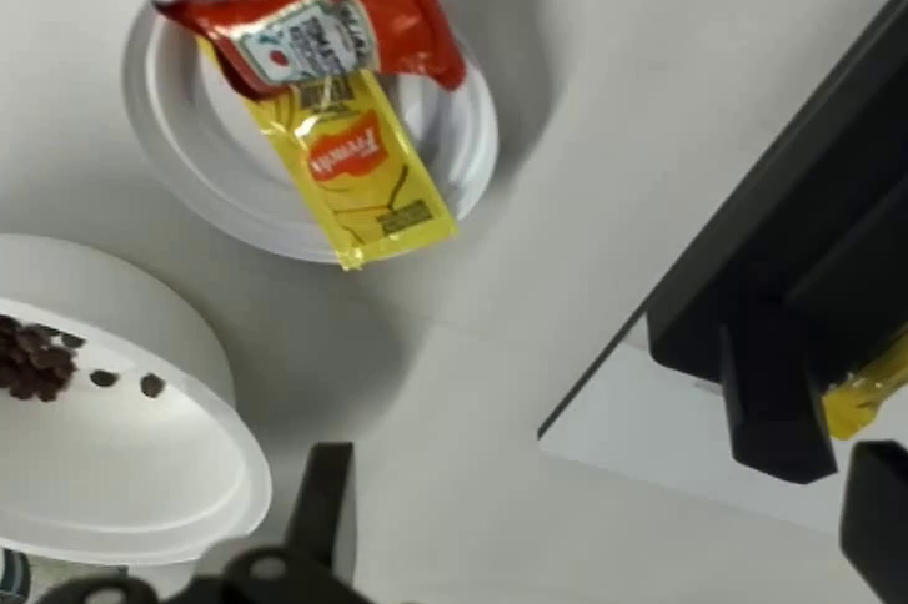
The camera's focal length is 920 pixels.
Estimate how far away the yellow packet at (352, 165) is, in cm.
24.7
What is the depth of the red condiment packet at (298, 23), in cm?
21.4
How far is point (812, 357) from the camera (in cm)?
27.1
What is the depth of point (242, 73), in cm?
21.9
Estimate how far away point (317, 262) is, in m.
0.292
